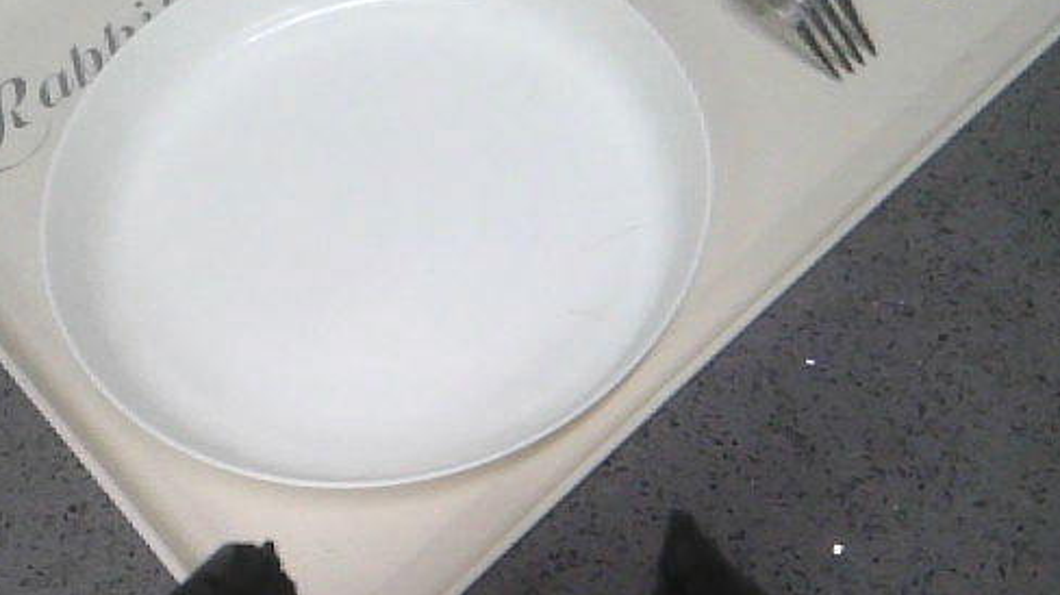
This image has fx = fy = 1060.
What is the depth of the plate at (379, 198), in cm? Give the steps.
Actual size ≈ 18.3 cm
Opposite edges: (44, 208), (709, 208)
Size in the image = 709 - 44 = 665 px
Depth = focal length * actual size / size in the image = 1060 * 18.3 / 665 = 29.2 cm
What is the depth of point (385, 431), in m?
0.277
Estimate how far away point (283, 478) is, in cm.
26.0
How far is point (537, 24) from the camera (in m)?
0.328
